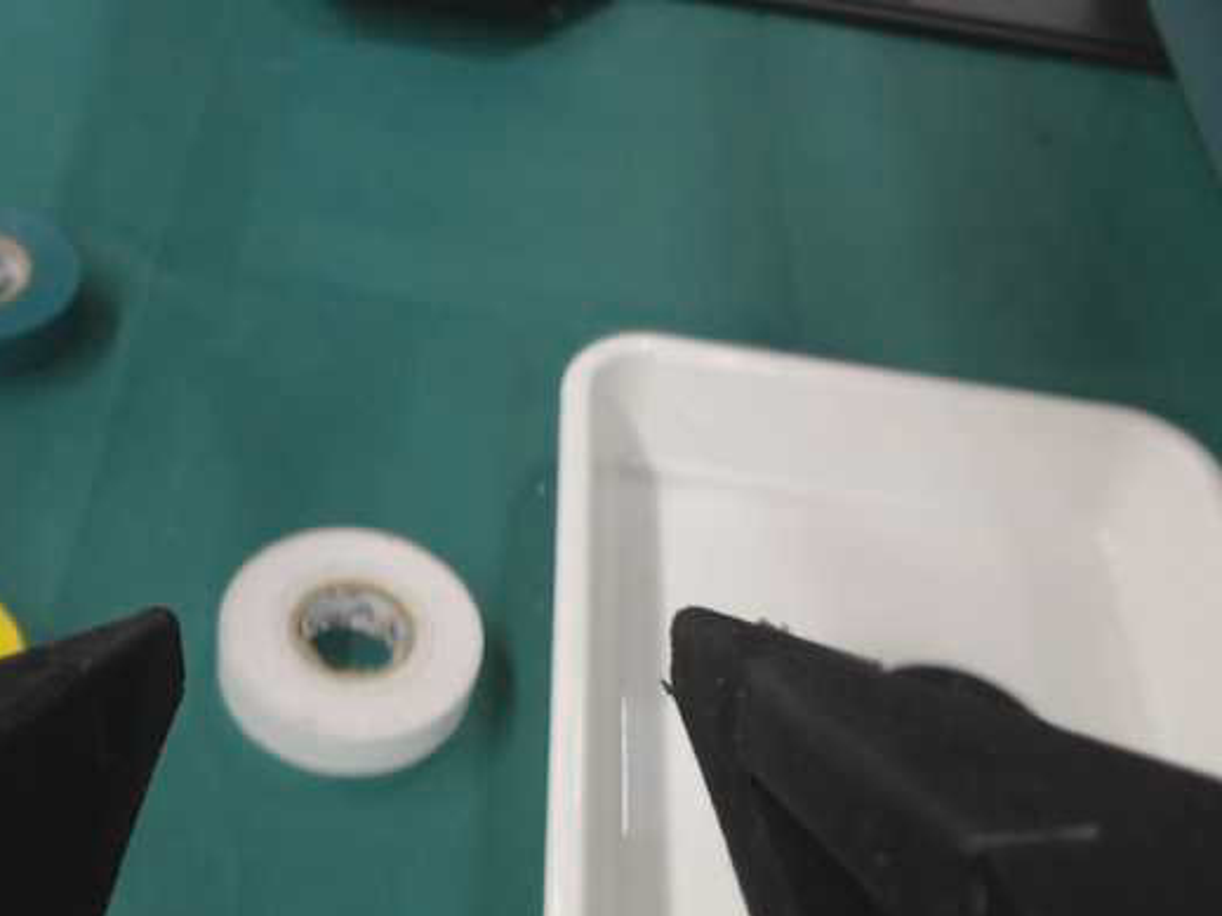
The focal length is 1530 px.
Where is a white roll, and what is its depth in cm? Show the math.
Location: (330, 719)
Edge pixels: (217, 652), (481, 652)
Size in pixels = 481 - 217 = 264 px
Real size: about 7.5 cm
Distance = focal length * real size / size in pixels = 1530 * 7.5 / 264 = 43.5 cm
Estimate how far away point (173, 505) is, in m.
0.48
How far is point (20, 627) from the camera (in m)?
0.44
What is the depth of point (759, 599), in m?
0.49
